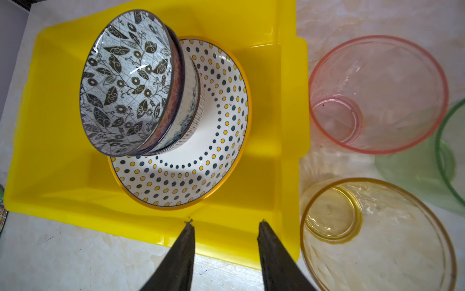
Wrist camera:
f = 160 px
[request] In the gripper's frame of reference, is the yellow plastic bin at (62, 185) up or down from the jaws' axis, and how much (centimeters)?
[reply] down by 9.8 centimeters
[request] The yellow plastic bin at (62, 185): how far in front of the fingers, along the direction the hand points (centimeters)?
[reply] 14.7 centimeters
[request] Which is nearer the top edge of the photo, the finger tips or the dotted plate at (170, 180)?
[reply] the dotted plate at (170, 180)
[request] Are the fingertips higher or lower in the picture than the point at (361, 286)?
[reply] higher
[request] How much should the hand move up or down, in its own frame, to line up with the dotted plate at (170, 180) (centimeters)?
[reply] down by 5.5 centimeters
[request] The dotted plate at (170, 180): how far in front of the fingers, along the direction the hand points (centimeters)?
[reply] 10.7 centimeters
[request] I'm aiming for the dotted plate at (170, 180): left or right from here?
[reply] left
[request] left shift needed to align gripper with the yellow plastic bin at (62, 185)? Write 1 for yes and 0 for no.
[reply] 1
